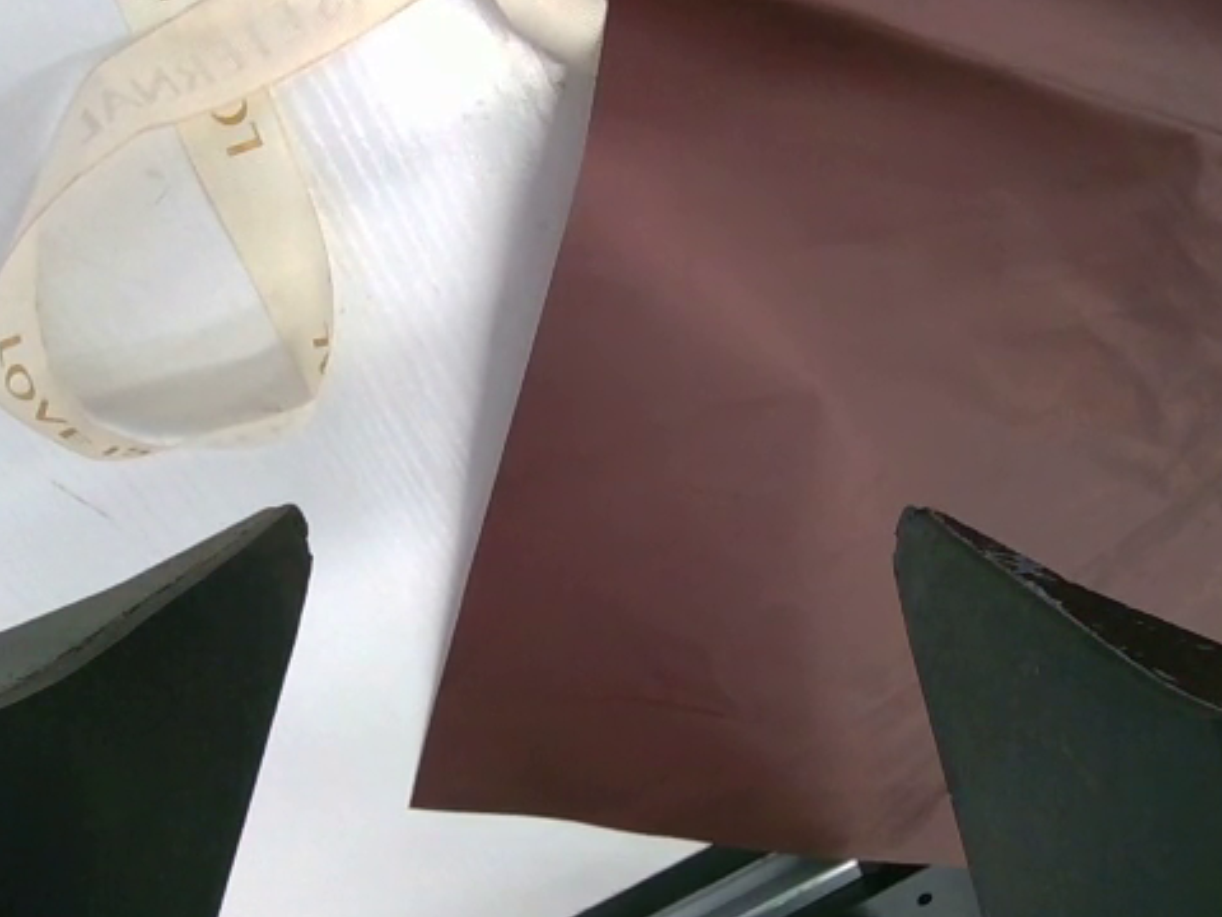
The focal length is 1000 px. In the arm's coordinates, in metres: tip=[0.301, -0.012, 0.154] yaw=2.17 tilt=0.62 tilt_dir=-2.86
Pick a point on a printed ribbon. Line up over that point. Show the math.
Printed ribbon: pixel (215, 42)
Spot straight below the gripper: (498, 335)
Error right in the picture ≈ -0.065 m
Error up in the picture ≈ 0.076 m
Picture right, in the arm's axes = (cos(yaw), sin(yaw)) = (cos(2.17), sin(2.17)) = (-0.564, 0.826)
Picture up, in the arm's axes = (-sin(yaw), cos(yaw)) = (-0.826, -0.564)
Move = error right × picture right + error up × picture up = -0.065 × (-0.564, 0.826) + 0.076 × (-0.826, -0.564) = (-0.026, -0.097) m
Goal = tip + move = (0.301, -0.012) + (-0.026, -0.097) = (0.275, -0.109) m
Length of the move = √((-0.026)² + (-0.097)²) = 0.100 m
Lined up before moving (within 0.02 m)? 0.100 ≥ 0.02, so no
